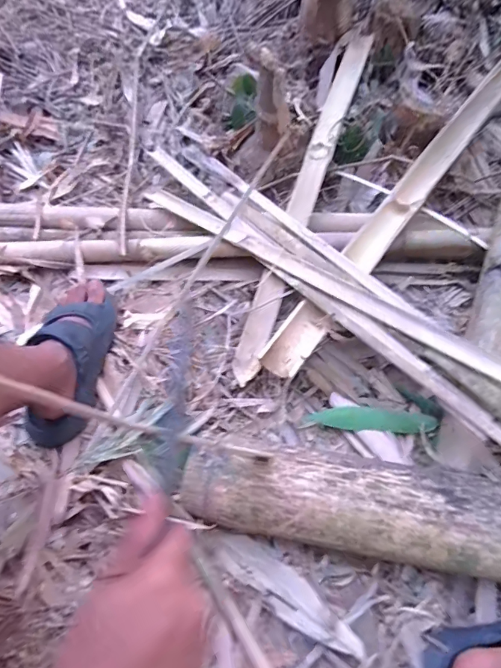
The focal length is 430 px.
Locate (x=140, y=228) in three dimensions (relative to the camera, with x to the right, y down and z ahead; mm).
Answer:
(-225, -216, 878)

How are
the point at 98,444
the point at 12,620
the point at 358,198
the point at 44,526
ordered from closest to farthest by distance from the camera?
the point at 12,620, the point at 44,526, the point at 98,444, the point at 358,198

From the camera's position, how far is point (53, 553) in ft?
1.729

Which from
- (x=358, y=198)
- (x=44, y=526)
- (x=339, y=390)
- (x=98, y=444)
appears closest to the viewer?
(x=44, y=526)

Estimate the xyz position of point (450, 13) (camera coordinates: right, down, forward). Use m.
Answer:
(0.490, -0.788, 1.051)

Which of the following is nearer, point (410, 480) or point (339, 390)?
point (410, 480)

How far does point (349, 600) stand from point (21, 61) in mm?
1521

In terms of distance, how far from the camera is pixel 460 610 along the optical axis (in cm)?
52.6

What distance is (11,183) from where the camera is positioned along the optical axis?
100.3cm

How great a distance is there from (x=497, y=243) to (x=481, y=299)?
10.3 cm

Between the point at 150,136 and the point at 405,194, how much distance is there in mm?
672

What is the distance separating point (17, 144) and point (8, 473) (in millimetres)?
829

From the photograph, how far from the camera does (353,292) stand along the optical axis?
2.262 ft

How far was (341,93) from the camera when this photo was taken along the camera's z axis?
933 millimetres

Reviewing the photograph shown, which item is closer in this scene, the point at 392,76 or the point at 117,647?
the point at 117,647

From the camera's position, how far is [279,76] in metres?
0.799

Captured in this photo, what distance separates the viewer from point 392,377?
772 millimetres

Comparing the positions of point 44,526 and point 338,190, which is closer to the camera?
point 44,526

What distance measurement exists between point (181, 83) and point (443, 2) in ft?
2.339

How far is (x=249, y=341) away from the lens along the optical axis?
2.379ft

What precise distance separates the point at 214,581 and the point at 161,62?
1386mm

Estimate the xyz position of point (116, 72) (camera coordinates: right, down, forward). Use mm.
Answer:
(-383, -749, 1224)

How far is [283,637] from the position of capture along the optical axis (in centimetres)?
49.8
